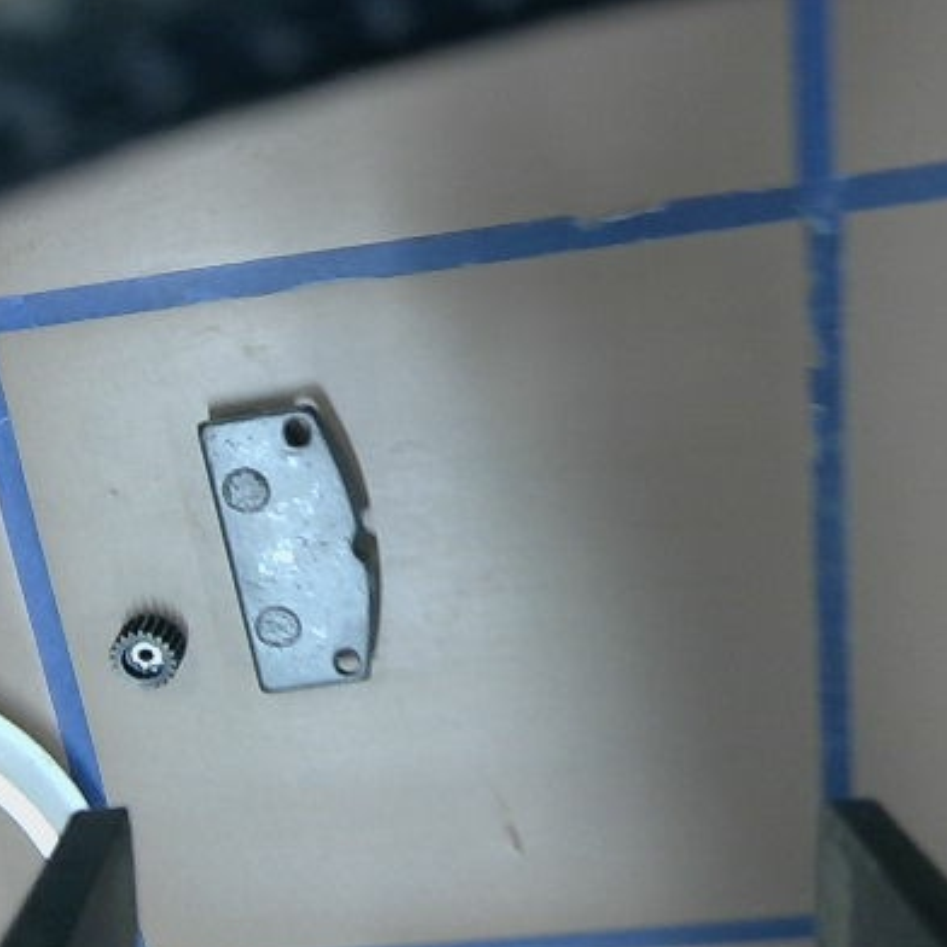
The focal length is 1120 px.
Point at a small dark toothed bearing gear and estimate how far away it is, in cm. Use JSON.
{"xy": [150, 643], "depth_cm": 34.7}
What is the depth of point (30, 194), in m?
0.314
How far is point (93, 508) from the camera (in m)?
0.343
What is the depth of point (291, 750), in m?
0.366
